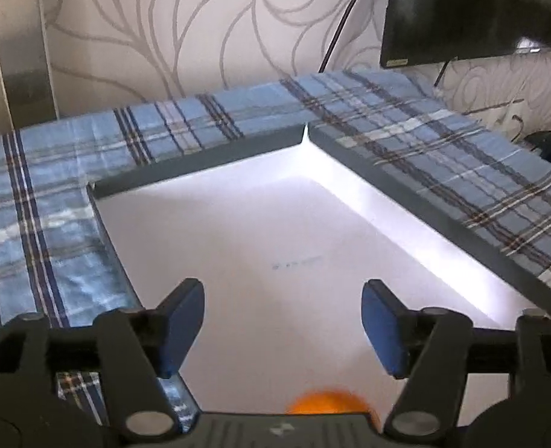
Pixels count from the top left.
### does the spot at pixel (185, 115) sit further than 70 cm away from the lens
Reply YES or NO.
NO

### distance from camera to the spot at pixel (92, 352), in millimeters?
89 mm

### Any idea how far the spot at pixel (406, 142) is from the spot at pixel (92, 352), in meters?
0.376 m

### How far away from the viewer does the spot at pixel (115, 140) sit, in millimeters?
373 mm

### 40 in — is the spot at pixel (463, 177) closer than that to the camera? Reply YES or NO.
YES

